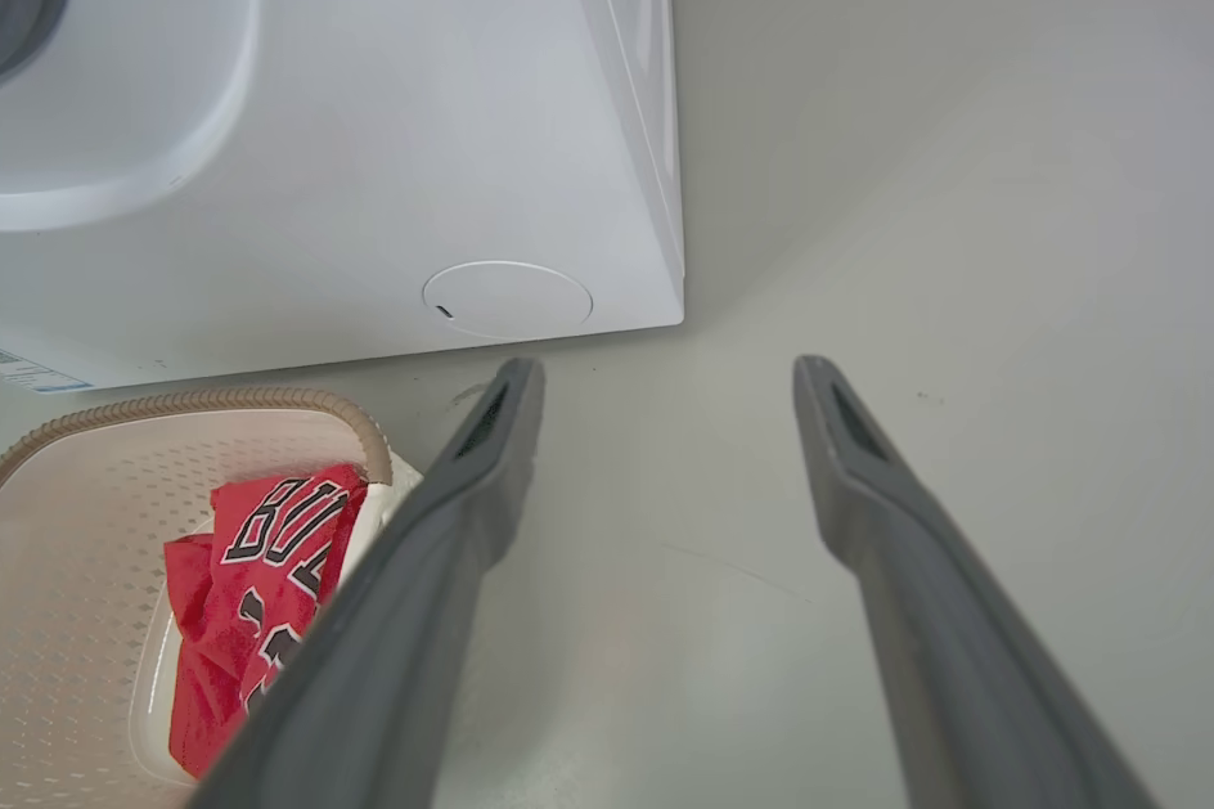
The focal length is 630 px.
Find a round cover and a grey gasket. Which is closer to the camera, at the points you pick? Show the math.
Round cover: at (508, 299), depth ≈ 43.2 cm
Grey gasket: at (32, 0), depth ≈ 24.4 cm
Compare the depths: 24.4 < 43.2
Closer to the camera: grey gasket
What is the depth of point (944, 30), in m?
0.590
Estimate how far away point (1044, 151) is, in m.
0.510
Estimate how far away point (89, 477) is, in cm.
41.4
